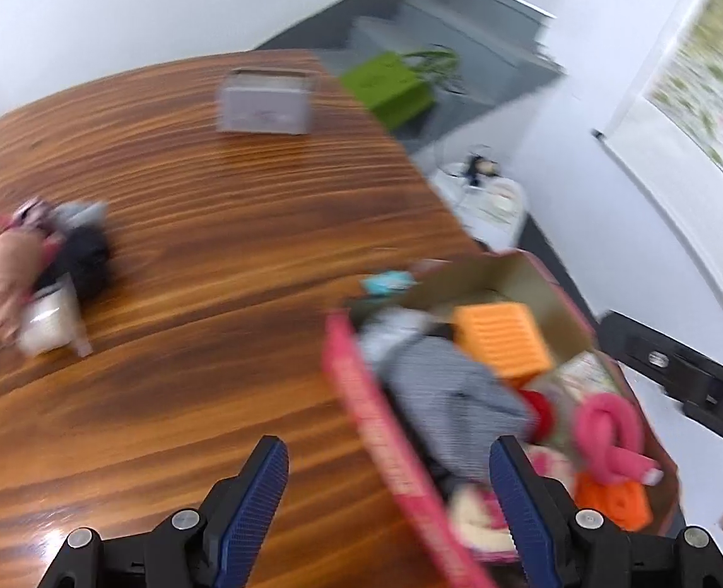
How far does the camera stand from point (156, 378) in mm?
237

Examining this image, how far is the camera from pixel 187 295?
0.921 feet

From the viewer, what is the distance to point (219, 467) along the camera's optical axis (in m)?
0.210

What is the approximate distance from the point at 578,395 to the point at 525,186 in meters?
1.317

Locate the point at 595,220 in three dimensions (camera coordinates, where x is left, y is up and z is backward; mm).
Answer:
(-740, 257, -1073)

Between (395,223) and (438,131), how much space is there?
976 mm

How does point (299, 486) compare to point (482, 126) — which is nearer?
point (299, 486)

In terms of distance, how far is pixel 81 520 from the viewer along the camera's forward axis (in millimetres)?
165

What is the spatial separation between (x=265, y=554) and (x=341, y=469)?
7.3cm

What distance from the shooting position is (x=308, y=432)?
235mm

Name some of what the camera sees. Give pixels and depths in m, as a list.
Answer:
- bench [193,402]: 0.232 m

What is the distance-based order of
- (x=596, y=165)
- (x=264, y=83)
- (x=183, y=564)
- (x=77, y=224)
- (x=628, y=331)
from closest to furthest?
(x=183, y=564), (x=628, y=331), (x=77, y=224), (x=264, y=83), (x=596, y=165)

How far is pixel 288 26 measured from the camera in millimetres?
1502

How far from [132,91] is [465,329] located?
0.607 metres

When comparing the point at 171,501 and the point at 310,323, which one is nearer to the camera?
the point at 171,501

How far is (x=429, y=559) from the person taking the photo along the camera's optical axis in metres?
0.196

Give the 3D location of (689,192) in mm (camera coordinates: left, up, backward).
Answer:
(-853, 306, -732)

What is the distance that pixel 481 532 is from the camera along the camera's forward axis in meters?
0.143
